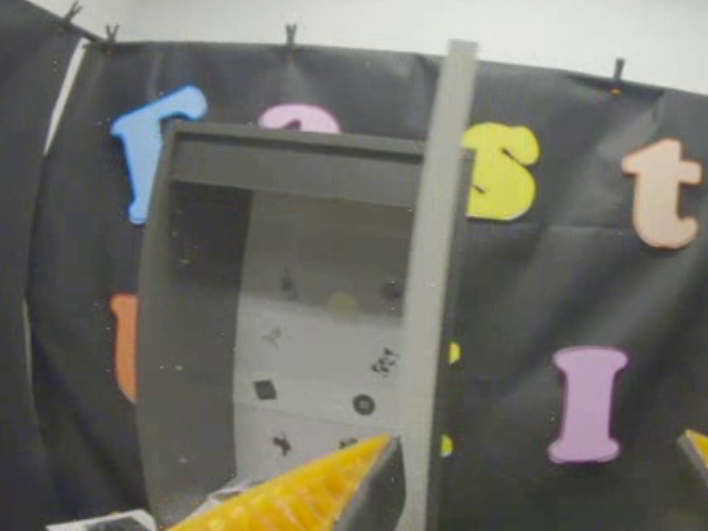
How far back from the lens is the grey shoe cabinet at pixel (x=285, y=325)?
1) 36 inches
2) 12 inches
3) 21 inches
1)
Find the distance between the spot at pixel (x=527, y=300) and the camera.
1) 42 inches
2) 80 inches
1)
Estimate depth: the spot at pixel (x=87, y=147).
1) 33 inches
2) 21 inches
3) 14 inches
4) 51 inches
4)
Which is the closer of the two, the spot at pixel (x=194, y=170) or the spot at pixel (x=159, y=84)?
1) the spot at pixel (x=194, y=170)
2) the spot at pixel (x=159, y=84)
1)
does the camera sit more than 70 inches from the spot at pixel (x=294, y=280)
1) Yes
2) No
2)
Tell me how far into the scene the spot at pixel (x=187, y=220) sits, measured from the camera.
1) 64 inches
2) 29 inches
2)
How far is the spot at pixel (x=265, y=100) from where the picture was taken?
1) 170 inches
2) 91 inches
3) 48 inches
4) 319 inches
3)
